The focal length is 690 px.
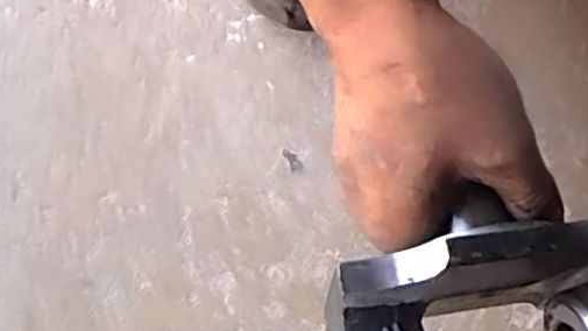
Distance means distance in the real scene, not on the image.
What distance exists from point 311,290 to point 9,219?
204 millimetres

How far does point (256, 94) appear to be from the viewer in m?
0.476

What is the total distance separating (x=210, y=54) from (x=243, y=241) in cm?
13.3

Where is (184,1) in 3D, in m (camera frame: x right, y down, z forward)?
(-0.076, -0.117, 0.497)

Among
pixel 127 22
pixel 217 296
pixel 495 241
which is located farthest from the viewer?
pixel 127 22

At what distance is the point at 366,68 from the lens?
9.93 inches

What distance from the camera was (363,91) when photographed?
255mm

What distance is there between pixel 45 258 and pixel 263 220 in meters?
0.142

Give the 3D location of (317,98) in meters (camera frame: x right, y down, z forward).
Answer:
(0.017, -0.046, 0.467)

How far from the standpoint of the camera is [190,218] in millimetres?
466

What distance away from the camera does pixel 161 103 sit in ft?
1.595

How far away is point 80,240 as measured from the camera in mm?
472

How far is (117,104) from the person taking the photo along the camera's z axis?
19.22 inches

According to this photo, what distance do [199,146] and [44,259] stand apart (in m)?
0.121

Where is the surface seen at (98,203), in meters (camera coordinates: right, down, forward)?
(-0.127, 0.024, 0.477)

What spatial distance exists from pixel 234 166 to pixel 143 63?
9.9 centimetres

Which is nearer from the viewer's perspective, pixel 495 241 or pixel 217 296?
pixel 495 241

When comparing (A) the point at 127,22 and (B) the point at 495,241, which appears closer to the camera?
(B) the point at 495,241

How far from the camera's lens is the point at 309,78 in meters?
0.468

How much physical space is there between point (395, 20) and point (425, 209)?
0.235 ft

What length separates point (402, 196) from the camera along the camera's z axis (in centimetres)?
25.5

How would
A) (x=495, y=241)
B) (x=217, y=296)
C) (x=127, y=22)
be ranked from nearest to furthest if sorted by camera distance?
(x=495, y=241) < (x=217, y=296) < (x=127, y=22)
